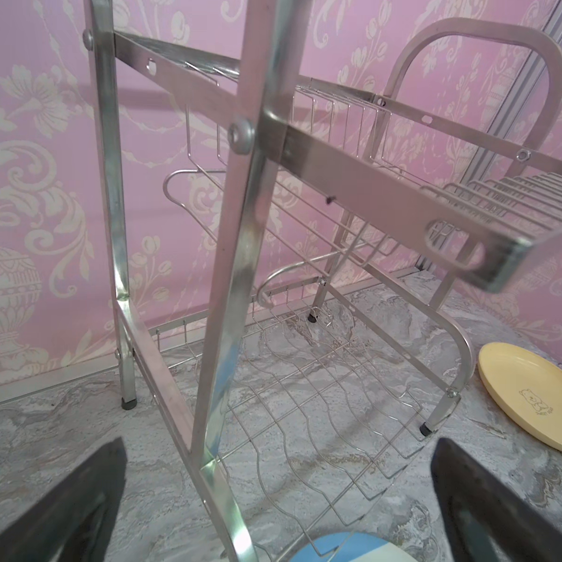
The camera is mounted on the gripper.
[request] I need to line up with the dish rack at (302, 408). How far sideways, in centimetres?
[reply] right 3.5
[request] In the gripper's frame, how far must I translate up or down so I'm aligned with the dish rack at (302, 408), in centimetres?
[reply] down 24.3
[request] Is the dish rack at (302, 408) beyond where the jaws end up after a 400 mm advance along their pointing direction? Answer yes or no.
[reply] no
